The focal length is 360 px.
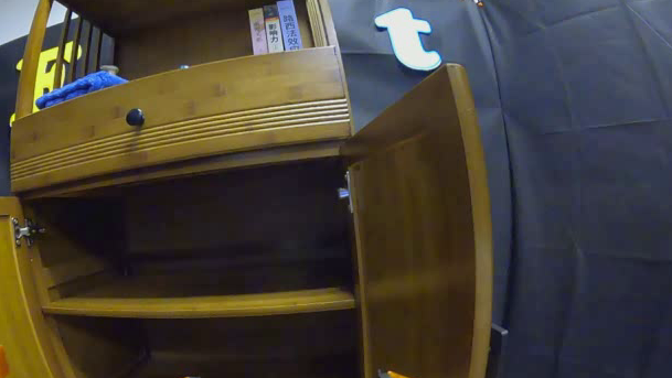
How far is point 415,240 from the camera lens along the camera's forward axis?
0.251m

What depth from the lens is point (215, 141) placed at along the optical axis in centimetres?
43.6

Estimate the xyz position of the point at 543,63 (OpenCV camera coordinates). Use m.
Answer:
(0.681, -0.469, 0.936)

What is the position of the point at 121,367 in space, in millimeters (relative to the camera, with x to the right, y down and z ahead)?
(-499, 479, 624)

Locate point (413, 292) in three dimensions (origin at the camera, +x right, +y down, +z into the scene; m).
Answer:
(0.062, 0.089, 0.259)

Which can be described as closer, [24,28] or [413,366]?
[413,366]

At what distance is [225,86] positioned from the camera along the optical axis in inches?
17.56

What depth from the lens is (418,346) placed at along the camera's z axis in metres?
0.246

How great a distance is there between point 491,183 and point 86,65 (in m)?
1.239

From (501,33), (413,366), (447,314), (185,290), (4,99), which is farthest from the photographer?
(501,33)

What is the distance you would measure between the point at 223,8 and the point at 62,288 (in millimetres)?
884

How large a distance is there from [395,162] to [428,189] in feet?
0.191

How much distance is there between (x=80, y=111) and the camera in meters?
0.429

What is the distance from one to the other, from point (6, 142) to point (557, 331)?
1.902 metres

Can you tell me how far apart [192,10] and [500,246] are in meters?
1.245

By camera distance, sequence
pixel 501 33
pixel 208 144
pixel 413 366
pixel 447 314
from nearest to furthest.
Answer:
pixel 447 314
pixel 413 366
pixel 208 144
pixel 501 33

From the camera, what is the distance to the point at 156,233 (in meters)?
0.799

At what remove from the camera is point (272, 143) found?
1.440 ft

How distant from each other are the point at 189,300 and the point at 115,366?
0.394m

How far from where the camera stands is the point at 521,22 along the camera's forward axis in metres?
0.999

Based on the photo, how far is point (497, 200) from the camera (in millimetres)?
1097

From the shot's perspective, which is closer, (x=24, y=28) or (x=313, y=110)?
(x=313, y=110)
